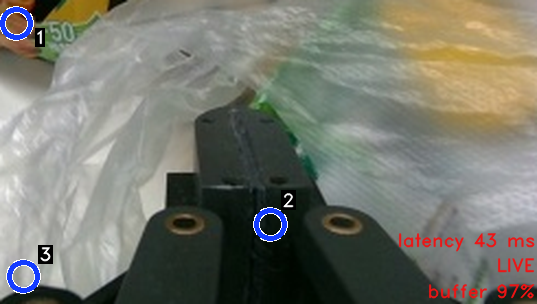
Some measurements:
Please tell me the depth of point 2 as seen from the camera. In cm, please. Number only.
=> 8.4
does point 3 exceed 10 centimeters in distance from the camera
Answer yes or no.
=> Yes.
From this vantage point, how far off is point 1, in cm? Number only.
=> 25.7
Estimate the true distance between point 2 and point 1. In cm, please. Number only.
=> 24.4
